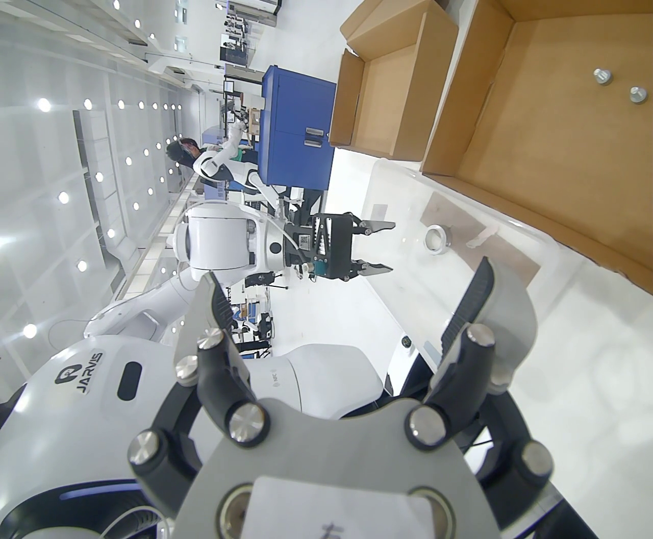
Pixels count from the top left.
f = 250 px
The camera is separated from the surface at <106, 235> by 4.50 metres.
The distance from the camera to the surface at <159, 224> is 6.04 metres.
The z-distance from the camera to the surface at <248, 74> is 4.00 metres.
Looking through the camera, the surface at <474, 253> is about 0.35 metres away.
